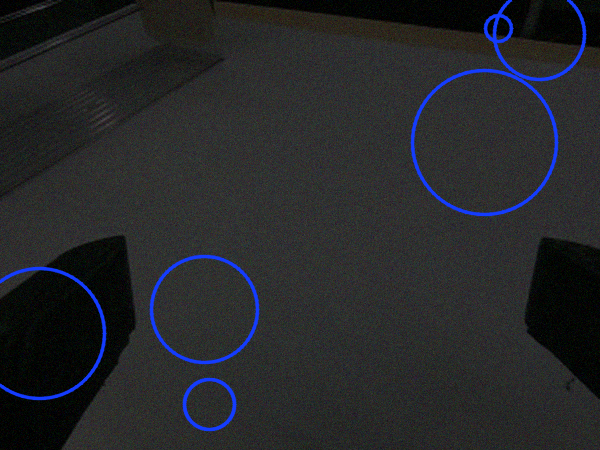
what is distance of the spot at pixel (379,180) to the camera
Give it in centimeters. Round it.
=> 24 cm.
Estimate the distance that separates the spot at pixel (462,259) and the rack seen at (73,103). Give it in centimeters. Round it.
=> 34 cm.
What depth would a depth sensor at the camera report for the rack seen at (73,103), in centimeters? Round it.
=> 35 cm.
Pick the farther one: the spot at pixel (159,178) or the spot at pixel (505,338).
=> The spot at pixel (159,178).
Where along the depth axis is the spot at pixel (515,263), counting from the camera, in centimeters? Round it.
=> 19 cm.
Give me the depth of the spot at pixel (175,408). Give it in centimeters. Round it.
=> 16 cm.
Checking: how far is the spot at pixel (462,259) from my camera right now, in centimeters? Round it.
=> 20 cm.
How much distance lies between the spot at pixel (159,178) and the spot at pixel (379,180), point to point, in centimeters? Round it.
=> 14 cm.
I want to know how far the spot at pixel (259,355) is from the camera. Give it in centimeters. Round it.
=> 17 cm.
